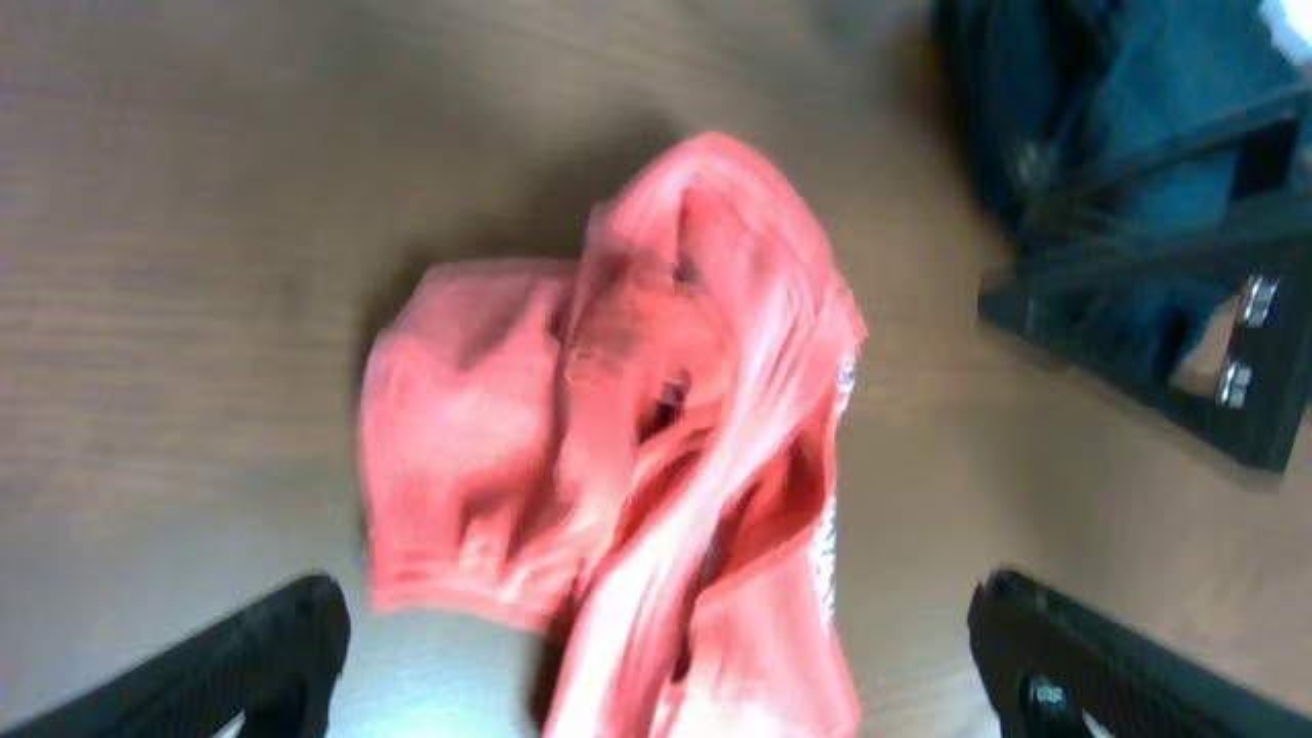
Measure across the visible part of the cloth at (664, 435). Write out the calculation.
Actual size ≈ 18.1 cm
Edges: (361, 435), (833, 435)
Apparent size = 833 - 361 = 472 px
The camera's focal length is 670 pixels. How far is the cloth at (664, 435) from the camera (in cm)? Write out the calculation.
Depth = focal length · actual size / apparent size = 670 · 18.1 / 472 = 25.7 cm
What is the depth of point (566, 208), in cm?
31.9
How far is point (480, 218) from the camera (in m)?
0.300
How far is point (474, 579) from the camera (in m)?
0.257
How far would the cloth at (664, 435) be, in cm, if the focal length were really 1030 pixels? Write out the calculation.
Depth = focal length · actual size / apparent size = 1030 · 18.1 / 472 = 39.5 cm
